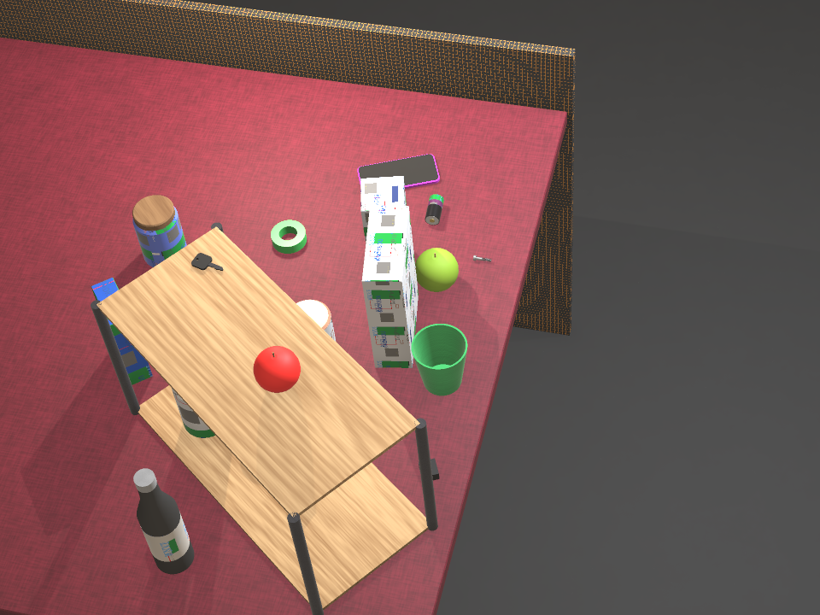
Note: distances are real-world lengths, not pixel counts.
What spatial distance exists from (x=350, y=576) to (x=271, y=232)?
0.684 m

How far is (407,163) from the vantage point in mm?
2879

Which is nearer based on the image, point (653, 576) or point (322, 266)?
point (322, 266)

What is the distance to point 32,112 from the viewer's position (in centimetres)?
303.9

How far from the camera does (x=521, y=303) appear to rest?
3.439m

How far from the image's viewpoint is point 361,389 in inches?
88.61

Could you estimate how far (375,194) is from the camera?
259.9 centimetres

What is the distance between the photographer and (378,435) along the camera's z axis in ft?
7.224

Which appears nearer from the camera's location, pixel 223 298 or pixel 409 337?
pixel 223 298

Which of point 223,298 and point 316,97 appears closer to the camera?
point 223,298

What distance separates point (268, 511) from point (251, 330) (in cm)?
31.1

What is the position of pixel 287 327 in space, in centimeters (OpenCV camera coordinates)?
(-17.8, 2.9, 232.6)

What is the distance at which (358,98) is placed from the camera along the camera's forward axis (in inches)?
118.07

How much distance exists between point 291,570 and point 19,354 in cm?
64.4

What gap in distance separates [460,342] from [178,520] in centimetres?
53.6

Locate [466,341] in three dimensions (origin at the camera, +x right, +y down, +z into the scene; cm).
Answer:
(9.0, 5.3, 252.5)

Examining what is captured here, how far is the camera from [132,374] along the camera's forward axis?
2.615 m

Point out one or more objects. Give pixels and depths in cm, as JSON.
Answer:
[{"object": "jar", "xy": [157, 229], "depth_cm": 269.5}, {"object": "cup", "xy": [440, 357], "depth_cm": 260.0}]
